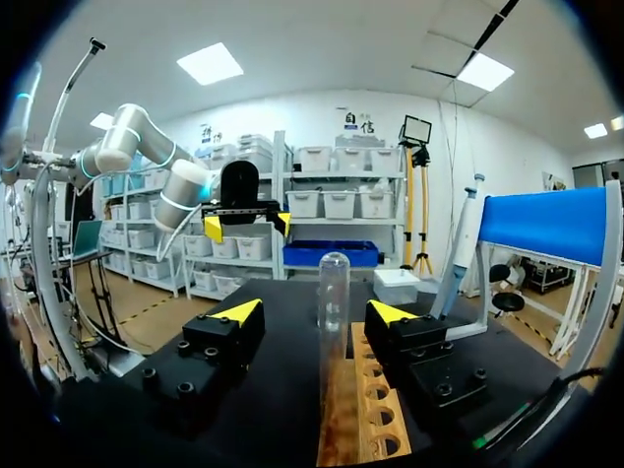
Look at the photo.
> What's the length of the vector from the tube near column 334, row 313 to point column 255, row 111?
2.89 m
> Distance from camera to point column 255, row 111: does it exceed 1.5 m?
yes
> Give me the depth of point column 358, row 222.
1.77 m
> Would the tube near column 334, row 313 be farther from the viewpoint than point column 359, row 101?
no
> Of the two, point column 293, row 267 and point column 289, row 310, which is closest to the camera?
point column 289, row 310
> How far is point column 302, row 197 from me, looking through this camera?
1.79 m
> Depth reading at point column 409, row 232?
1.64 m
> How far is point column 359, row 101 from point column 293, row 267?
2.13 m
